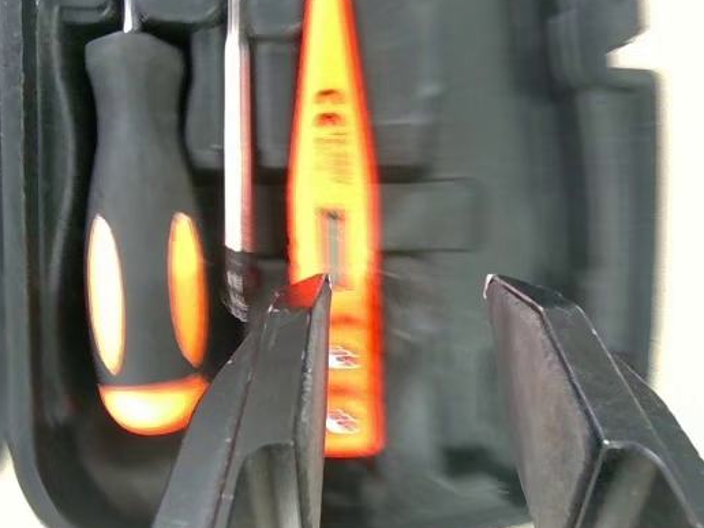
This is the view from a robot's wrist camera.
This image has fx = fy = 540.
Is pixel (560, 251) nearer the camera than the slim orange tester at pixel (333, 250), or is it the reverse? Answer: the slim orange tester at pixel (333, 250)
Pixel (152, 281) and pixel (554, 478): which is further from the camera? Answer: pixel (152, 281)
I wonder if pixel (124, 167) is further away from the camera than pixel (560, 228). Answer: no
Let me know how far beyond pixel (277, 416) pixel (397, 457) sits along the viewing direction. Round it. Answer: 2 in
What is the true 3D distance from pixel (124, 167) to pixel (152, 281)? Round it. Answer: 1 in
